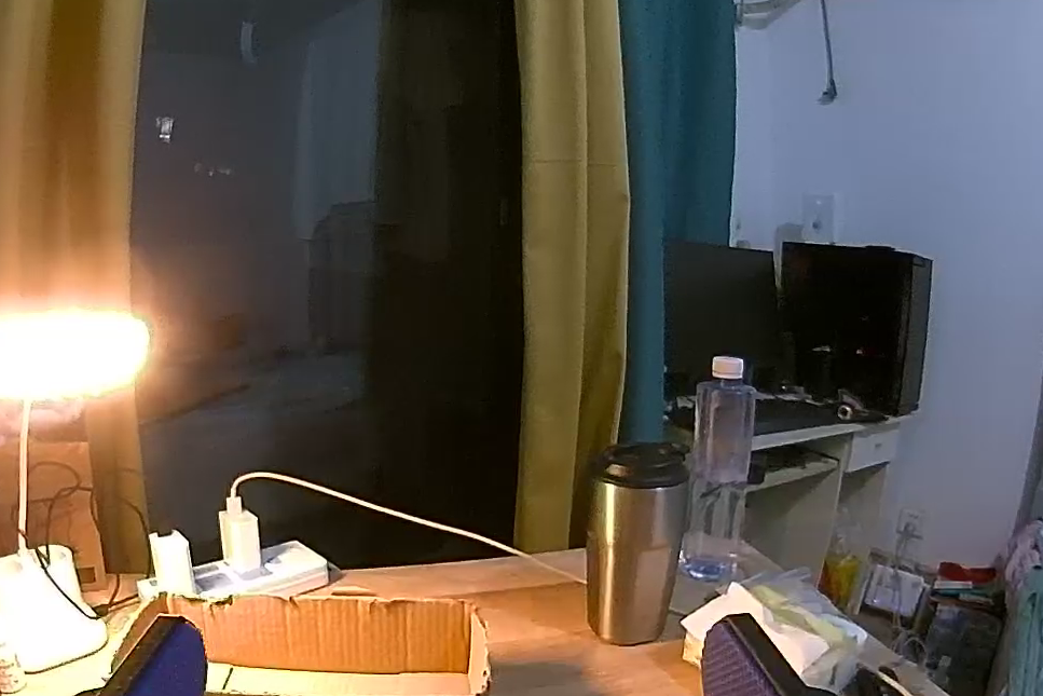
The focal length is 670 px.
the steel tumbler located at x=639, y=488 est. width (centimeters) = 7.8
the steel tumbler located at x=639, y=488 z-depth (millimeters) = 506
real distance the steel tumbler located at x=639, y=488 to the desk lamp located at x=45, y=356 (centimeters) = 44.7
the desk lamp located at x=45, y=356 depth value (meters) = 0.387
